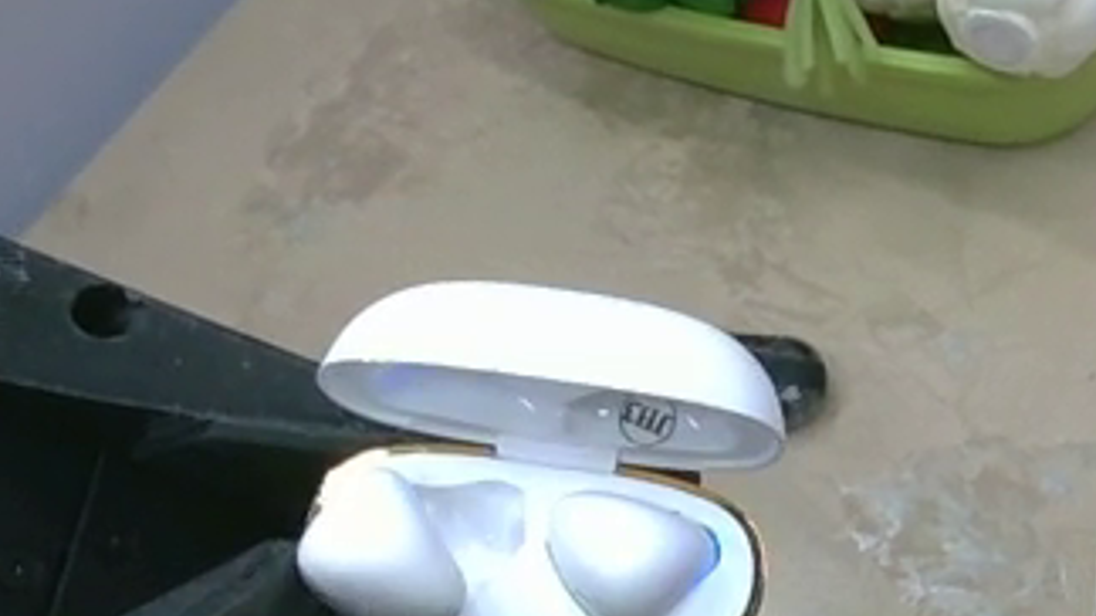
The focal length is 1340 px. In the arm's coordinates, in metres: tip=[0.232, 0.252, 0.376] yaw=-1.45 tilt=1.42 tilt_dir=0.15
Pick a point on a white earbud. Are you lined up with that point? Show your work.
White earbud: pixel (630, 560)
Spot straight below the gripper: (708, 570)
Gap right in the picture ~ -0.008 m
Gap up in the picture ~ 0.000 m
Picture right, in the arm's axes = (cos(yaw), sin(yaw)) = (cos(-1.45), sin(-1.45)) = (0.121, -0.993)
Picture up, in the arm's axes = (-sin(yaw), cos(yaw)) = (0.993, 0.121)
Move = gap right * picture right + gap up * picture up = -0.008 * (0.121, -0.993) + 0.000 * (0.993, 0.121) = (-0.001, 0.008) m
New position = tip + move = (0.232, 0.252) + (-0.001, 0.008) = (0.231, 0.260) m
Length of the move = sqrt((-0.001)**2 + 0.008**2) = 0.008 m
Lined up (within 0.02 m)? 0.008 < 0.02, so yes
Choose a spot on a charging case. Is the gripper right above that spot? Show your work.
Charging case: pixel (546, 397)
Spot straight below the gripper: (708, 570)
Gap right in the picture ~ -0.015 m
Gap up in the picture ~ 0.017 m
Picture right, in the arm's axes = (cos(yaw), sin(yaw)) = (cos(-1.45), sin(-1.45)) = (0.121, -0.993)
Picture up, in the arm's axes = (-sin(yaw), cos(yaw)) = (0.993, 0.121)
Move = gap right * picture right + gap up * picture up = -0.015 * (0.121, -0.993) + 0.017 * (0.993, 0.121) = (0.015, 0.017) m
New position = tip + move = (0.232, 0.252) + (0.015, 0.017) = (0.247, 0.269) m
Length of the move = sqrt(0.015**2 + 0.017**2) = 0.023 m
Lined up (within 0.02 m)? 0.023 >= 0.02, so no
